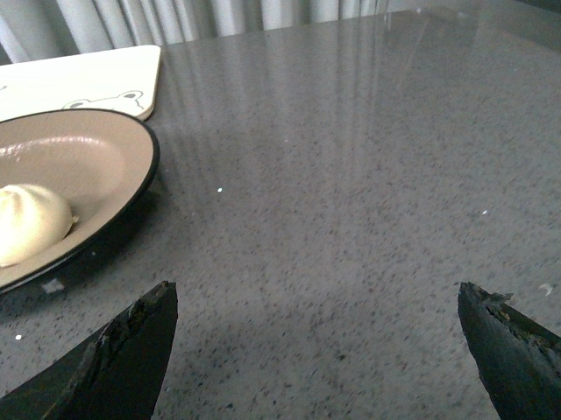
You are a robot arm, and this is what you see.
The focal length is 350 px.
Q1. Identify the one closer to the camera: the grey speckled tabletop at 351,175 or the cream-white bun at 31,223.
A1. the cream-white bun

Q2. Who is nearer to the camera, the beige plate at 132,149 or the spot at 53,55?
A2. the beige plate at 132,149

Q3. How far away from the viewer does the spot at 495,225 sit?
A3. approximately 24.5 cm

